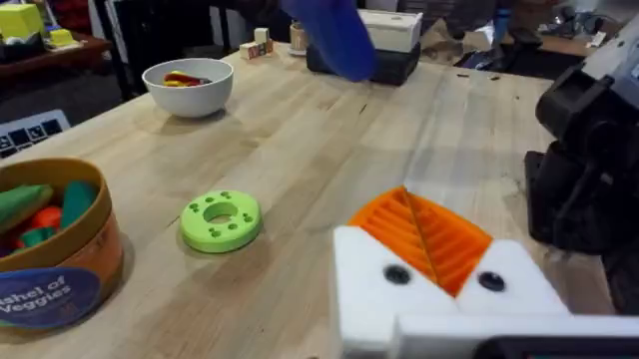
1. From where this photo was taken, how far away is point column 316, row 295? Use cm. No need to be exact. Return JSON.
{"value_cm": 34}
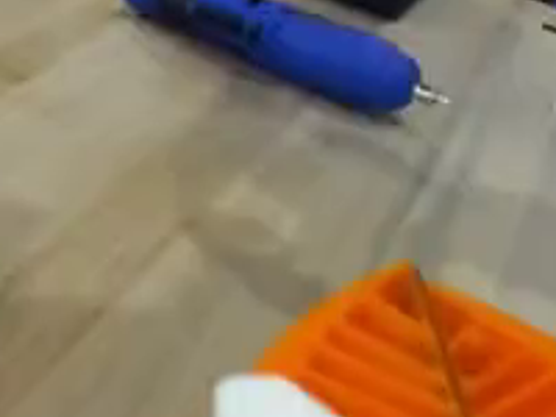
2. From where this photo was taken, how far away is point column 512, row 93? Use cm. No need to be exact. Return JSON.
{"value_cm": 76}
